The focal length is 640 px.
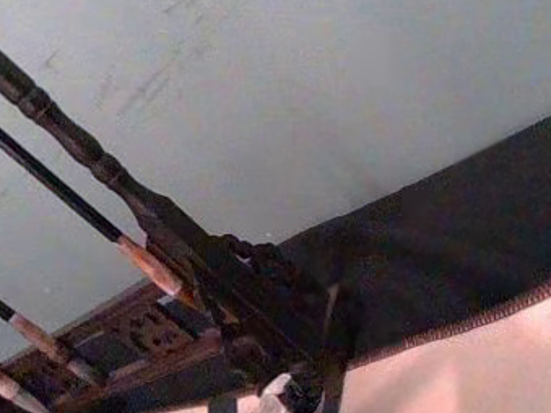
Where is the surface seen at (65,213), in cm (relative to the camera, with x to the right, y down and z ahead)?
(-18.9, 0.7, 56.8)

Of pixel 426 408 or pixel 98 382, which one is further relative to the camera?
pixel 98 382

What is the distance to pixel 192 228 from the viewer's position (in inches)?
11.56

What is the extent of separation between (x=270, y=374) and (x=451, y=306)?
0.300 feet

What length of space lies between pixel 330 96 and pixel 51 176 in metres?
0.19

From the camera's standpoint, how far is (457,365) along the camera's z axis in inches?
10.88

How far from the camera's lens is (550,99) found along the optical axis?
0.36 meters

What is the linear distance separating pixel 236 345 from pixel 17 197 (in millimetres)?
362

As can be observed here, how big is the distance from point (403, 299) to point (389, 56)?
0.461 feet

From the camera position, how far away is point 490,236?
0.32 metres

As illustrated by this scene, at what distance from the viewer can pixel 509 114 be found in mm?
379

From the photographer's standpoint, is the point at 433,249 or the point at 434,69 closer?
the point at 433,249

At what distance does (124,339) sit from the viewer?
0.36 metres

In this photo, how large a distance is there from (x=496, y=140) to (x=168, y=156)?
232 millimetres

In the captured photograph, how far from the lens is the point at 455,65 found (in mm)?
367

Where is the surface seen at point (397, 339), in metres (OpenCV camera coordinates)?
(0.061, 0.067, 0.323)

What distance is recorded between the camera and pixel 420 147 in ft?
1.35

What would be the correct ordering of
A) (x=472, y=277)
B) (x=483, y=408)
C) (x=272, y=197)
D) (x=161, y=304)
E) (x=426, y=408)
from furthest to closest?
(x=272, y=197)
(x=161, y=304)
(x=472, y=277)
(x=426, y=408)
(x=483, y=408)

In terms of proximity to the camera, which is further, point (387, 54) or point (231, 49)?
point (231, 49)

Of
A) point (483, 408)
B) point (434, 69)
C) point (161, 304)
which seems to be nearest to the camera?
point (483, 408)

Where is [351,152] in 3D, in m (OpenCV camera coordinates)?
(0.050, -0.036, 0.429)

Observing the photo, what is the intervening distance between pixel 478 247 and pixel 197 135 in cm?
22.0

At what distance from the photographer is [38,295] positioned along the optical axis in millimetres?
686
